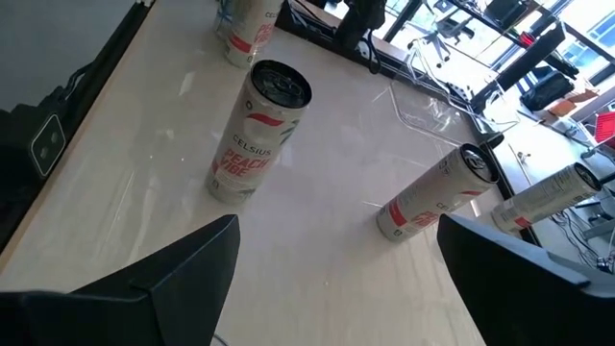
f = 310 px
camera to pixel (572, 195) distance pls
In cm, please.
48.3 cm.

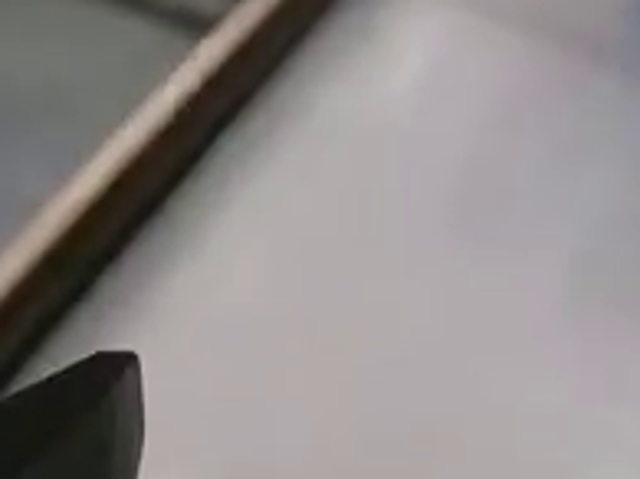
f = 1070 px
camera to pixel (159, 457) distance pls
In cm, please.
37.5 cm.

